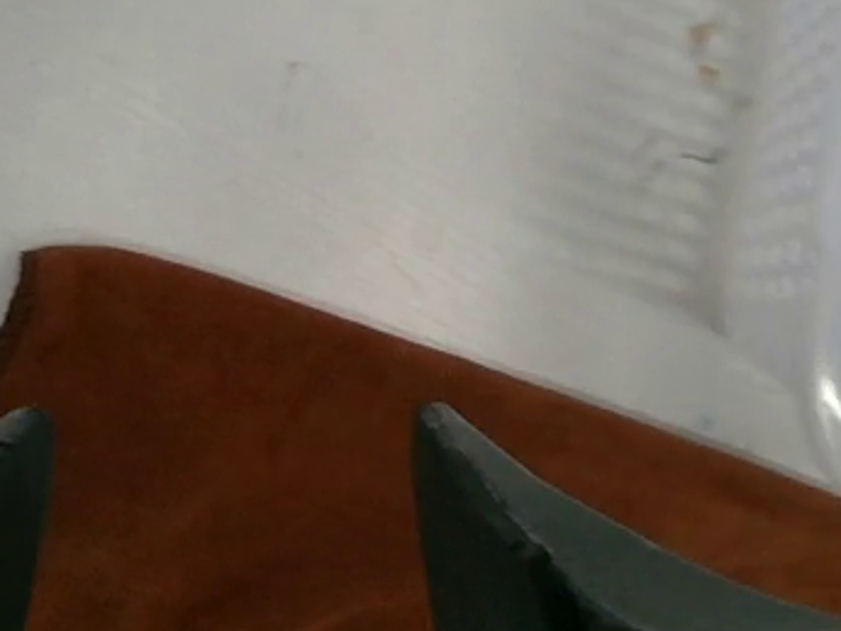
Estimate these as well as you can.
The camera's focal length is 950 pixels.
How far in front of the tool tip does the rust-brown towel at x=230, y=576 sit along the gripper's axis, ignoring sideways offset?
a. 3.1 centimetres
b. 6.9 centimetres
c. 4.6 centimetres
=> c
